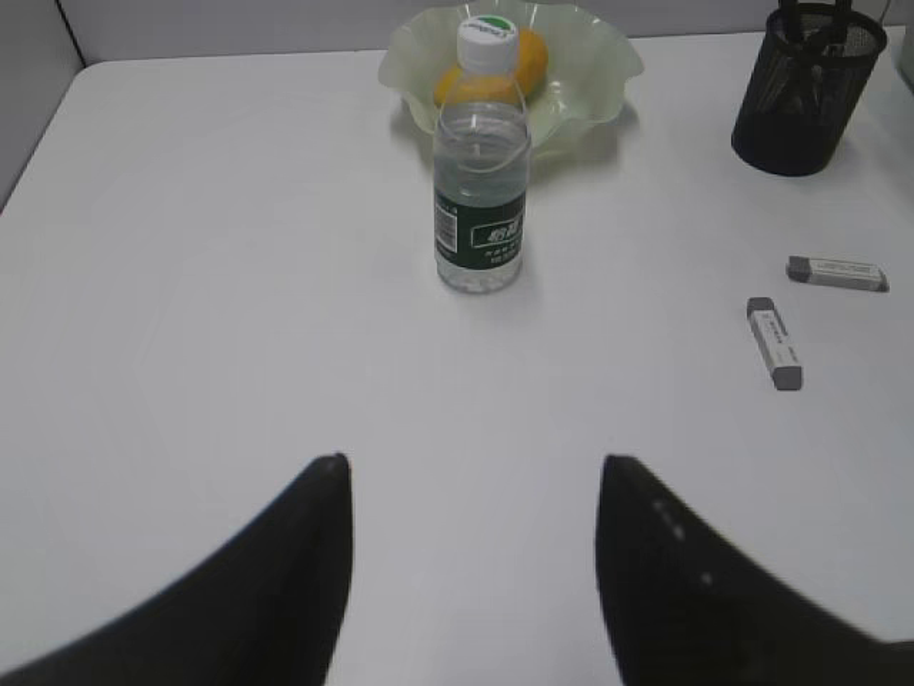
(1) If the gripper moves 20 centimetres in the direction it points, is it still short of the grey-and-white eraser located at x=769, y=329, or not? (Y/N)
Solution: Y
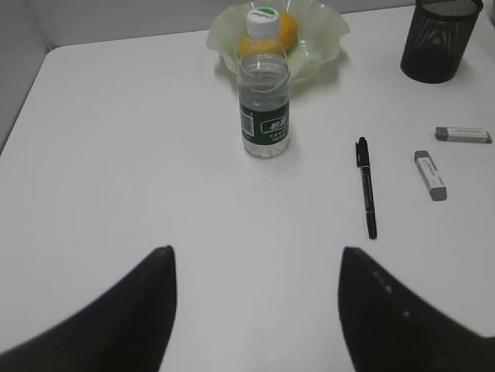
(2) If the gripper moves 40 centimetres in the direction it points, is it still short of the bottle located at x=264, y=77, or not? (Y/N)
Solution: N
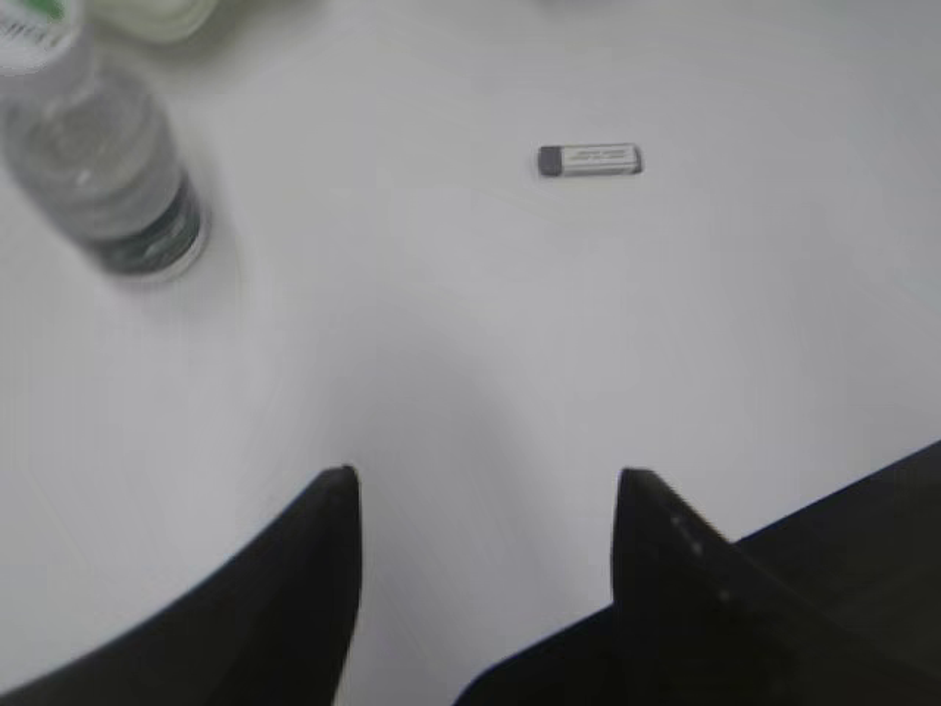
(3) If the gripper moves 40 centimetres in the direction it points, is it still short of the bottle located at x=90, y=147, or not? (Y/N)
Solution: N
